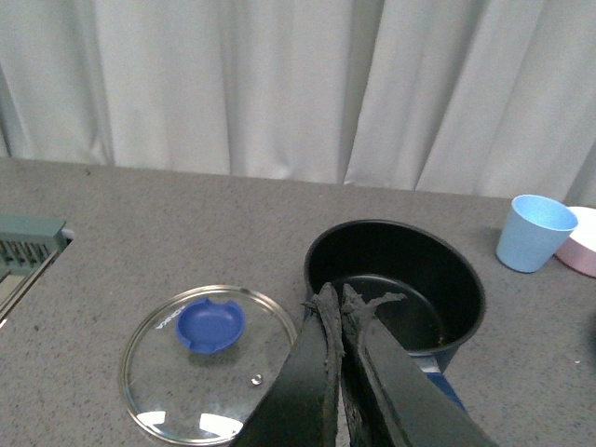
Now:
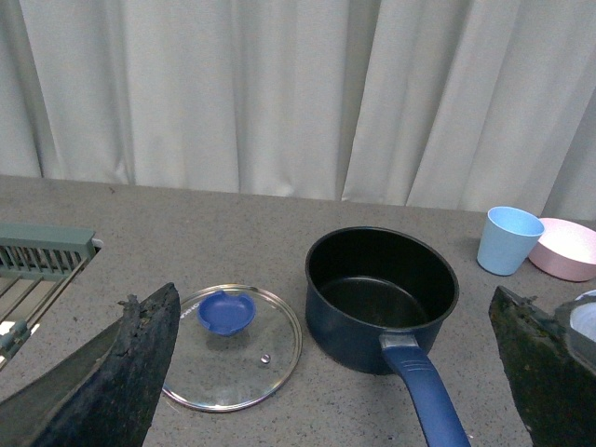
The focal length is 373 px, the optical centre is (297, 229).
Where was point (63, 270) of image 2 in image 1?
[32, 263]
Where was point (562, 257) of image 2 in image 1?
[594, 253]
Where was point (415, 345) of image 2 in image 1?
[436, 370]
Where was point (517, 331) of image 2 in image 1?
on the gripper
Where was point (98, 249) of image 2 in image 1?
[69, 240]
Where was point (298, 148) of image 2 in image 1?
[296, 125]
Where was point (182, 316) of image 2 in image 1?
[161, 326]
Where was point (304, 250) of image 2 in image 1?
[302, 242]
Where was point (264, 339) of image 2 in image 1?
[256, 352]
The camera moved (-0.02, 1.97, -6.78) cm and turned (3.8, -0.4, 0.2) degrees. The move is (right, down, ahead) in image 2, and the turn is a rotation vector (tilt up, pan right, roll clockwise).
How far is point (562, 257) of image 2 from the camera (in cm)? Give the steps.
Match in image 1: (594, 253)
Lens distortion: small
Corrected for the turn = (594, 253) rotated by (-3.8, 0.4, -0.2) degrees = (600, 277)
Parallax in x = 600 − 562 = 38 px
Pixels from centre = 600 − 297 = 303 px
Depth = (focal length × move right − pixels from centre × move ahead) ÷ parallax = (373 × (-0.02) − 303 × (-6.78)) ÷ 38 = (-7.46 − (-2054.34)) ÷ 38 = 2046.88 ÷ 38 = 53.9 cm
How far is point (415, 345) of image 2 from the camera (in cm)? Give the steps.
Match in image 1: (436, 370)
Lens distortion: small
Corrected for the turn = (436, 370) rotated by (-3.8, 0.4, -0.2) degrees = (443, 399)
Parallax in y = 399 − 345 = 54 px
Pixels from centre = 399 − 229 = 170 px
Depth = (focal length × move down − pixels from centre × move ahead) ÷ parallax = (373 × 1.97 − 170 × (-6.78)) ÷ 54 = (734.81 − (-1152.6)) ÷ 54 = 1887.41 ÷ 54 = 35.0 cm
